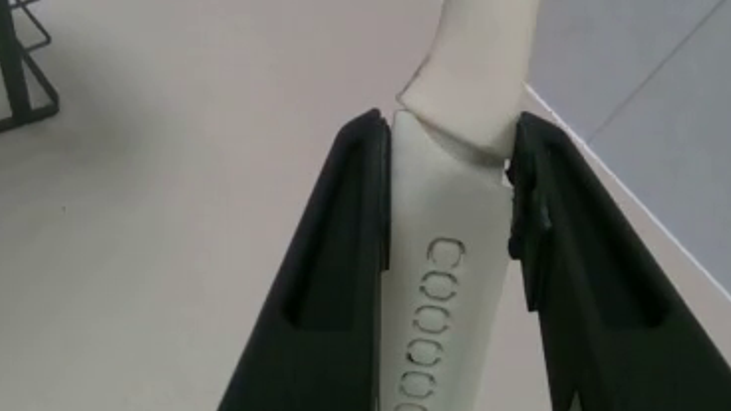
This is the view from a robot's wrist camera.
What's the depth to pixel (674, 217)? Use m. 0.586 m.
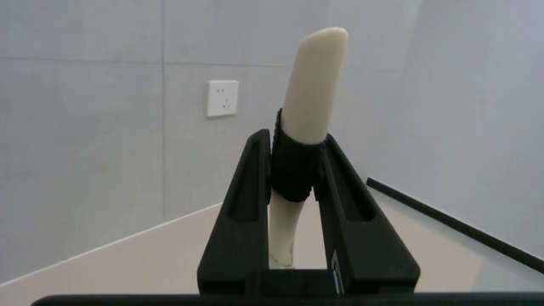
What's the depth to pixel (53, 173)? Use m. 0.429 m.
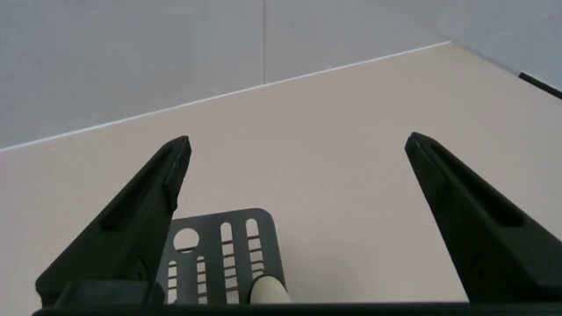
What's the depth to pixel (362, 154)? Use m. 0.468 m.
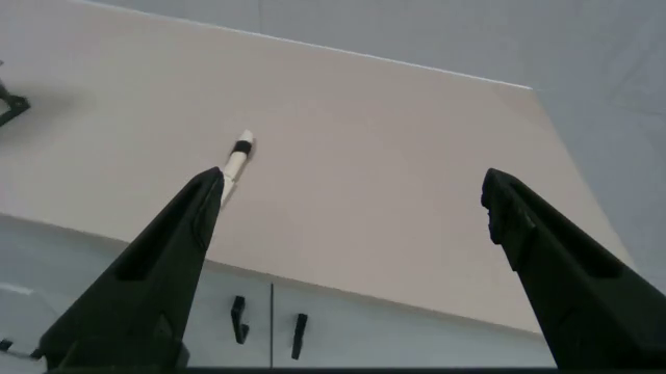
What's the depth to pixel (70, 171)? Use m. 0.410 m.
